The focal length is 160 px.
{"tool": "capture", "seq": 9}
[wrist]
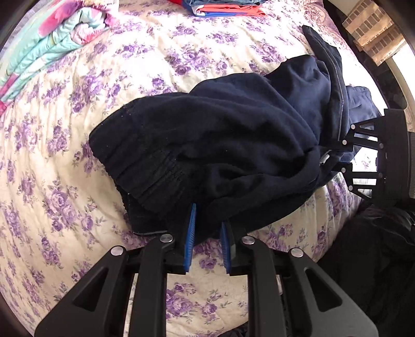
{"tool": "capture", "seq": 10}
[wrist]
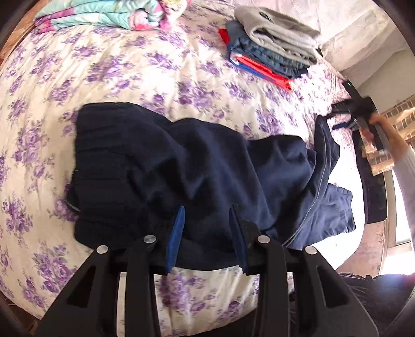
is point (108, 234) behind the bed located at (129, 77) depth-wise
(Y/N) N.
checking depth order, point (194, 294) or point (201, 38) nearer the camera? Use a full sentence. Of the two, point (194, 294) and point (201, 38), the one nearest the camera is point (194, 294).
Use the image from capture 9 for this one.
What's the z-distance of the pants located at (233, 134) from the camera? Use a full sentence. The z-distance from the camera to the pants located at (233, 134) is 5.8 in.
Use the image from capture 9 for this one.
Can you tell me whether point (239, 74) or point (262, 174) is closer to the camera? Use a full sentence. Looking at point (239, 74) and point (262, 174), the camera sits closer to point (262, 174).
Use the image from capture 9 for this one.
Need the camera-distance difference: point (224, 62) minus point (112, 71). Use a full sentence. The offset in depth of point (224, 62) relative to point (112, 71) is 1.5 in.
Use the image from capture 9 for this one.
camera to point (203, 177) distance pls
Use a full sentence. The distance between the lens and point (203, 177) is 5.6 in.
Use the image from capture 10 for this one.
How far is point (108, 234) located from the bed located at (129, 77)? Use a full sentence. A straight line from point (108, 234) to the bed located at (129, 77) would be 8.4 in long.
